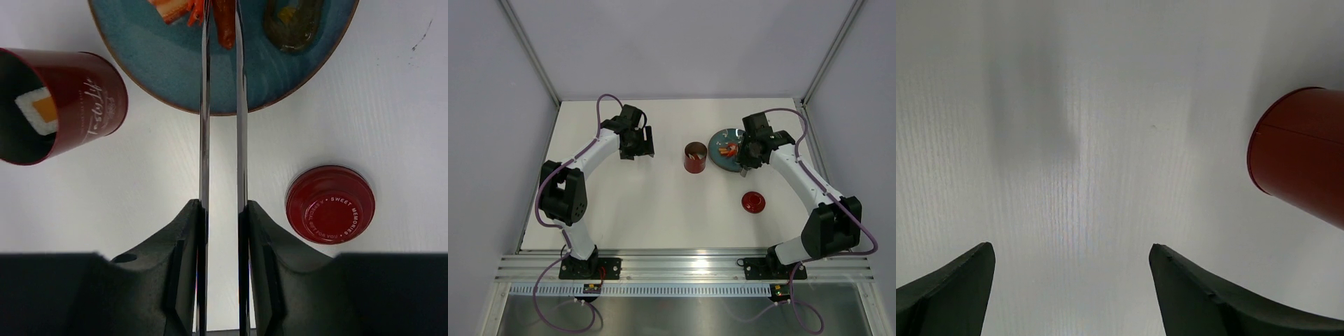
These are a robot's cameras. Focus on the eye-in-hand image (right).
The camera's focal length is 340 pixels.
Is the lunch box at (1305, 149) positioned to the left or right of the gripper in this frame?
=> Easy: right.
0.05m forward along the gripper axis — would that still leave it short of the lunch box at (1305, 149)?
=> yes
